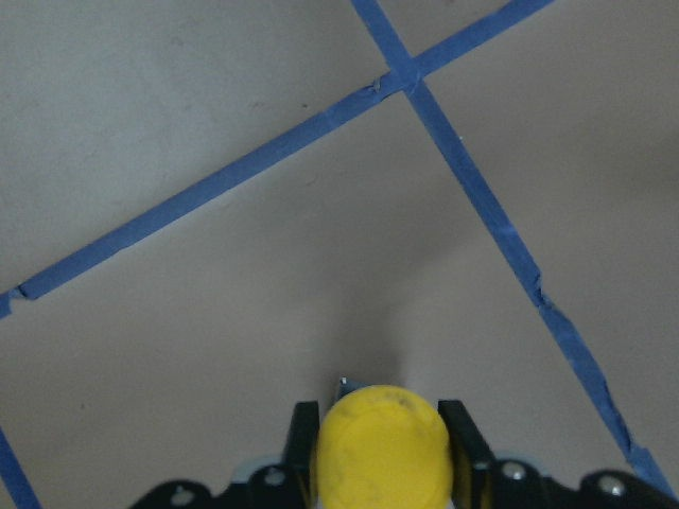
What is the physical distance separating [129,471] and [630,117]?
0.873 ft

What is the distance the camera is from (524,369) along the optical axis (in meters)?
0.21

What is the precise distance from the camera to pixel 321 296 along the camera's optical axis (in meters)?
0.21

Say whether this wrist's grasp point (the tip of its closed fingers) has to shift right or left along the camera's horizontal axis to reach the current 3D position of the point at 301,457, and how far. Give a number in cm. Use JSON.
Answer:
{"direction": "left", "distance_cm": 2.2}

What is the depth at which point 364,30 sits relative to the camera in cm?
21.9

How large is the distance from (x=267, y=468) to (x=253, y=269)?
11.3 centimetres

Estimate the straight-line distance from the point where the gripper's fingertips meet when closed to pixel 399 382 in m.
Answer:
0.05

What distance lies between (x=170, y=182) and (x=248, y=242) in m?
0.04

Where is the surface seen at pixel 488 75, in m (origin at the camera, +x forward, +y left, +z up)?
(0.215, -0.064, 0.078)

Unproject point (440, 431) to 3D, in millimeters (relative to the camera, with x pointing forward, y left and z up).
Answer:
(138, -28, -49)

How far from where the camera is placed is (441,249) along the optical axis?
0.698 feet

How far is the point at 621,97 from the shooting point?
0.695ft

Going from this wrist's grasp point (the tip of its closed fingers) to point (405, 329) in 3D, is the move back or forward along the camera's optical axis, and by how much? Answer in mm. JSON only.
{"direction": "forward", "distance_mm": 52}

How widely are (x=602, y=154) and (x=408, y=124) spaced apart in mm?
83

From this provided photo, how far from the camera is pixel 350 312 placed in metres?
0.21

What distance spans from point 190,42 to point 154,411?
16.6 cm

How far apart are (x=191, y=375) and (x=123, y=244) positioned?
6.6cm

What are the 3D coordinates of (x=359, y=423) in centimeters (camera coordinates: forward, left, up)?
(13.5, -0.5, -4.6)

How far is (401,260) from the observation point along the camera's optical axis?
0.701 feet

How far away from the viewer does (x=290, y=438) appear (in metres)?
0.13

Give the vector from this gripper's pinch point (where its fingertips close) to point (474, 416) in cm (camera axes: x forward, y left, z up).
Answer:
(4.9, -4.4, -1.1)

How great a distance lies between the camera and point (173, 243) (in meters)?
0.22
